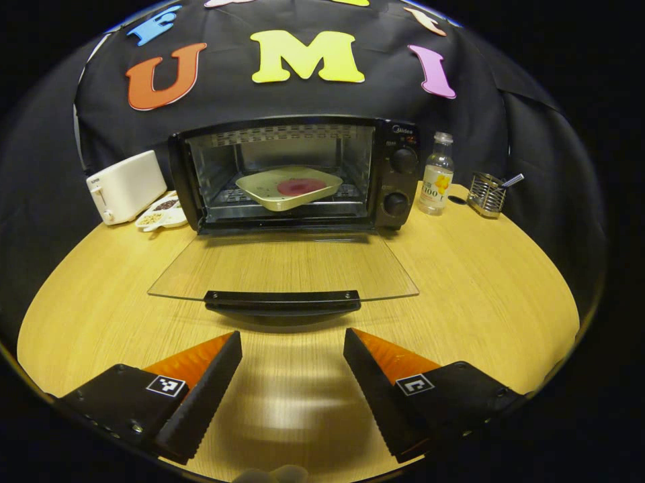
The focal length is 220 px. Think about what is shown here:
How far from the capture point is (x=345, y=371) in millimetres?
147

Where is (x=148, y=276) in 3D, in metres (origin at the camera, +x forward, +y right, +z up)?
(0.222, -0.238, -0.055)

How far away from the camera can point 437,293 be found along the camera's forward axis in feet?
0.725

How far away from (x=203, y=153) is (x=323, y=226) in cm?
21.3

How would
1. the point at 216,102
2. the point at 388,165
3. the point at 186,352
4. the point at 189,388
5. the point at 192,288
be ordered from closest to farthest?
the point at 189,388
the point at 186,352
the point at 192,288
the point at 388,165
the point at 216,102

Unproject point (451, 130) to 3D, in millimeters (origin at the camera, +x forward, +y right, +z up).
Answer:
(556, 468, 438)

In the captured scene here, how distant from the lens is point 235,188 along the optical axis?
34.9 cm

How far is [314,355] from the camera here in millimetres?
161

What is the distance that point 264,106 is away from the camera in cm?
47.3

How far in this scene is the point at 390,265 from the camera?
0.262 m

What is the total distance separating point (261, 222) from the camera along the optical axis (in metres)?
0.293

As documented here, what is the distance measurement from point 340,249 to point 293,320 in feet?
0.474

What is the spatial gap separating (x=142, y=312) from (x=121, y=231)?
0.945 ft

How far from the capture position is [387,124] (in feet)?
0.696

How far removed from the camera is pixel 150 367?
6.6 centimetres

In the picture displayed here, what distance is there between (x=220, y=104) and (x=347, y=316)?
0.654m

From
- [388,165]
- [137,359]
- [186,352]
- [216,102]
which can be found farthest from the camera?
[216,102]

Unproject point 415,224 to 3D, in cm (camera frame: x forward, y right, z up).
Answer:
(34.9, 16.3, 3.4)

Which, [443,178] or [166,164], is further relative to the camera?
[166,164]

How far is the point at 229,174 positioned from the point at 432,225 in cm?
39.3

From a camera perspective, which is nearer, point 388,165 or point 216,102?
point 388,165

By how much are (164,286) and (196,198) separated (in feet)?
0.476

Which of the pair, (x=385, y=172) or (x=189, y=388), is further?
(x=385, y=172)
